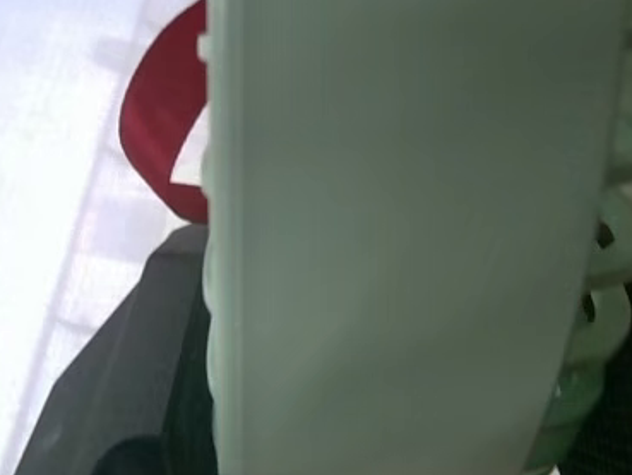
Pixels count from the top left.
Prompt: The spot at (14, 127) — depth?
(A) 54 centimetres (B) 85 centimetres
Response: B

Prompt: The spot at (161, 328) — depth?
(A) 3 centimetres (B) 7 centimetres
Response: B

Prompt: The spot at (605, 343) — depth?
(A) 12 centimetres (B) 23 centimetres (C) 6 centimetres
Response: C

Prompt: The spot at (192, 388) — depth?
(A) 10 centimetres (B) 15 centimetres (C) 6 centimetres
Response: C

